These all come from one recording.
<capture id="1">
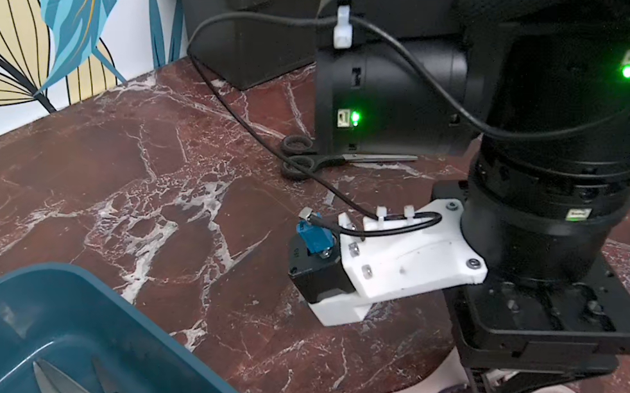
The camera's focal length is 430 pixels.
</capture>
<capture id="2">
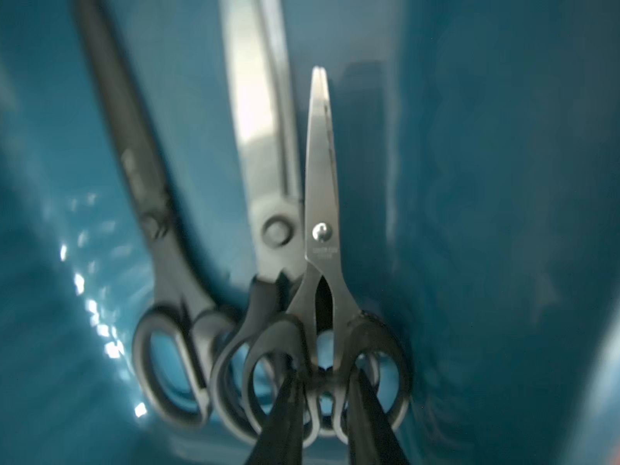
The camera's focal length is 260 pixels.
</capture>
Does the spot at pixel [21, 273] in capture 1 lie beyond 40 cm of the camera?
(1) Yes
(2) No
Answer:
2
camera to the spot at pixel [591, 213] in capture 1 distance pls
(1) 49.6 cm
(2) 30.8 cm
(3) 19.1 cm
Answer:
3
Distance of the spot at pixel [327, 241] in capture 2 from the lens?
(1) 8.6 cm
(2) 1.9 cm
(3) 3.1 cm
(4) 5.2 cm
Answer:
1
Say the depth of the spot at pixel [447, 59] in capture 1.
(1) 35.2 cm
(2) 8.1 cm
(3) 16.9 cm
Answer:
3
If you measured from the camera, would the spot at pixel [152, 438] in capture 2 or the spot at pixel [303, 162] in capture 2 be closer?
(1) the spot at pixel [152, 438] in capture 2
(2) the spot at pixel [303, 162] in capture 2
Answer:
2
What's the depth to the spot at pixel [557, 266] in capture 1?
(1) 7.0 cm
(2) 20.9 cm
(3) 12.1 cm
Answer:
2
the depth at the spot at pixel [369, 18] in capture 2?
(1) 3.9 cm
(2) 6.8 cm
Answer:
2
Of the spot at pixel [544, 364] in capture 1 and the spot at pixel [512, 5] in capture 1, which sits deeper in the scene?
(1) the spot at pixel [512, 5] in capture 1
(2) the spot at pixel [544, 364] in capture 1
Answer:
2
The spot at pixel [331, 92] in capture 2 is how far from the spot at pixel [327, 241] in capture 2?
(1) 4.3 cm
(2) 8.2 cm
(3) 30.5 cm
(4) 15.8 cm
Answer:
1
